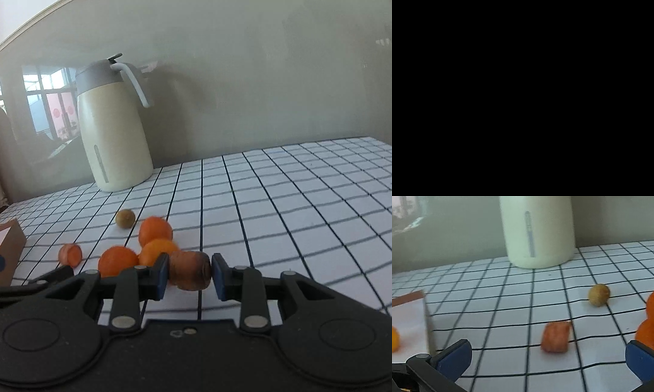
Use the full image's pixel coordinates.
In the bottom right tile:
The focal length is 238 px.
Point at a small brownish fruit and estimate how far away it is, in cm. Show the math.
Position in the image: (599, 294)
Opposite edges: (587, 295), (610, 295)
Apparent size = 610 − 587 = 23 px
Real size ≈ 2.7 cm
Distance from the camera = focal length × real size ÷ apparent size = 238 × 2.7 ÷ 23 = 27.9 cm
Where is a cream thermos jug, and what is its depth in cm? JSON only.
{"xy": [535, 208], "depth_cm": 37.5}
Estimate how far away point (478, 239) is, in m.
0.530
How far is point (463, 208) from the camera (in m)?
0.501
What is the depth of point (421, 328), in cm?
26.3
